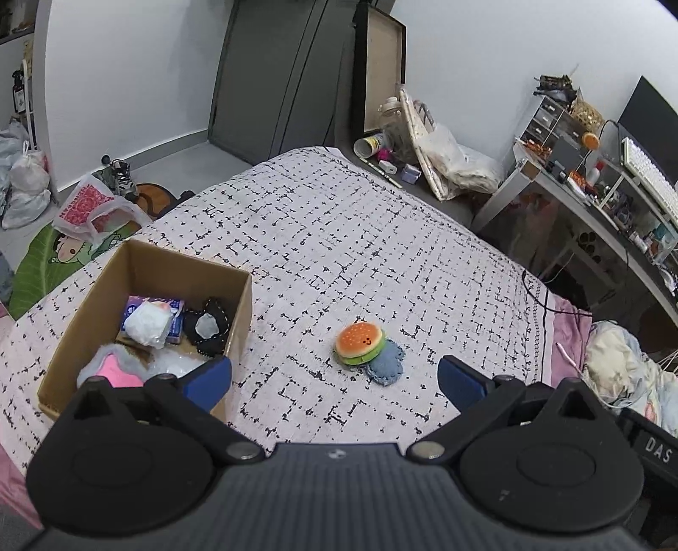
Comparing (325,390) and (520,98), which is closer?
(325,390)

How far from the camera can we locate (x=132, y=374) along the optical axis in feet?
0.751

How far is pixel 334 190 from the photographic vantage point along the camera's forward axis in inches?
24.87

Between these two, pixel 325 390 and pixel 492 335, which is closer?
pixel 325 390

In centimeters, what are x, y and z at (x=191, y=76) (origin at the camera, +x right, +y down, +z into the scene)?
(-69.3, -98.9, 116.3)

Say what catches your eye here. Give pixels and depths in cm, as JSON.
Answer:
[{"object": "burger plush", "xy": [360, 342], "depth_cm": 35.7}, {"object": "black pouch", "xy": [211, 326], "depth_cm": 32.4}, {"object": "cluttered desk", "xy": [602, 204], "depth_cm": 66.8}, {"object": "open cardboard box", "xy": [242, 305], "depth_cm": 28.7}, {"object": "patterned bedspread", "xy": [339, 237], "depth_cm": 53.7}]

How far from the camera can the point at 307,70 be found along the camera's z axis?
1.114 meters

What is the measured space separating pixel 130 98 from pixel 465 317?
1.441 meters

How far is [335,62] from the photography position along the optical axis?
1.046 meters

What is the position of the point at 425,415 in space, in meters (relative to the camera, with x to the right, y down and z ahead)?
(0.107, 0.159, 0.344)

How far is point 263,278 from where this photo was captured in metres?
0.434

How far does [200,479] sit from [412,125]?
94.4cm

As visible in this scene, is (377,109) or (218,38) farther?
(218,38)

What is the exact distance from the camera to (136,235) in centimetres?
40.1

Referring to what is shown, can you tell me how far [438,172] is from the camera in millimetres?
854

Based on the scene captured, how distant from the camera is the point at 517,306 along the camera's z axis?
0.551m

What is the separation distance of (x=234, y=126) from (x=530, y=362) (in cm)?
161.3

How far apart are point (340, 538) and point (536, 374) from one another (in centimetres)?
54.7
